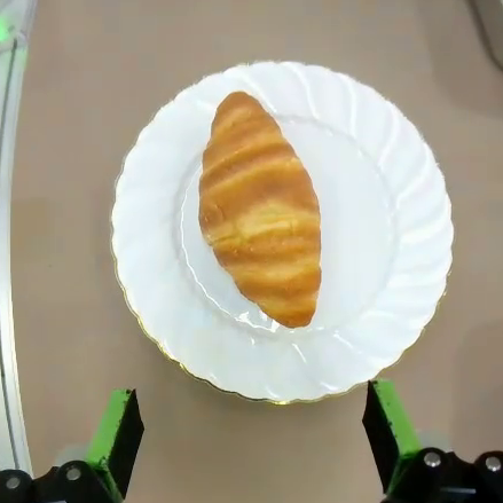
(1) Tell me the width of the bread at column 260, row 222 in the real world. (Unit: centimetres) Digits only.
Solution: 6.8
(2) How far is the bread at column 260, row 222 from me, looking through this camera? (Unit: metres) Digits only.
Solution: 0.221
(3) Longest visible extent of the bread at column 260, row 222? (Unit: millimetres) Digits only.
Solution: 124
